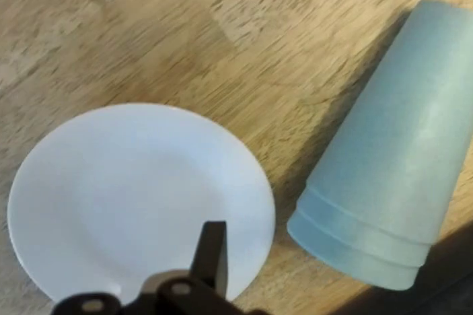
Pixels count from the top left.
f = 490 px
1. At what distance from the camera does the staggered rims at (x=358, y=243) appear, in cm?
The staggered rims at (x=358, y=243) sits about 27.5 cm away.
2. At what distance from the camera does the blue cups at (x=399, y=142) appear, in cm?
The blue cups at (x=399, y=142) sits about 27.1 cm away.
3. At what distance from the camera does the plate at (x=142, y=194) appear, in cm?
The plate at (x=142, y=194) sits about 32.9 cm away.
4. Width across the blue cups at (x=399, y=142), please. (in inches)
About 2.8 in, judging by the image.
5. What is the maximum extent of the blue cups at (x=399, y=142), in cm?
My estimate is 15.8 cm.
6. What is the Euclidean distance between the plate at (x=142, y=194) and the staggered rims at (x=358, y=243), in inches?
Around 5.8 in, point to point.
